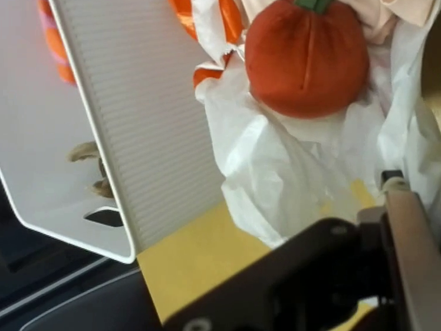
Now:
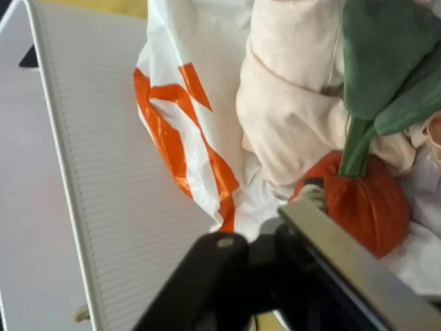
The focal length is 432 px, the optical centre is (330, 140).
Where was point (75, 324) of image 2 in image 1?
[69, 163]
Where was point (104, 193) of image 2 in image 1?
[101, 37]
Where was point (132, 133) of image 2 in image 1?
out of view
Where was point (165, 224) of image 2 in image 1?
[168, 75]
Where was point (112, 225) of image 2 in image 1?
[115, 73]
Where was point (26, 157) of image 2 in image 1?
out of view
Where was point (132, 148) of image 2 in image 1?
out of view
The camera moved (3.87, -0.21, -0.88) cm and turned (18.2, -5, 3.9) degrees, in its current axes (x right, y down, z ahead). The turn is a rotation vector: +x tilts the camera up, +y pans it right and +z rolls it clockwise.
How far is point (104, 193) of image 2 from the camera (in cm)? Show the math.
Same point in image 1: (101, 37)
Lens distortion: small
With the camera's turn undone = (101, 37) rotated by (-18.2, 5, -3.9) degrees = (150, 191)
Parallax in x = 150 − 104 = 46 px
Pixels from centre = 150 − 330 = -180 px
Depth = (focal length × move right − pixels from centre × move ahead) / parallax = (432 × 3.87 − (-180) × (-0.88)) / 46 = (1671.84 − 158.4) / 46 = 1513.44 / 46 = 32.9 cm
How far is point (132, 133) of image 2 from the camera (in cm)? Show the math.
Same point in image 1: out of view, so can't triangulate
Depth ≈ 36.6 cm
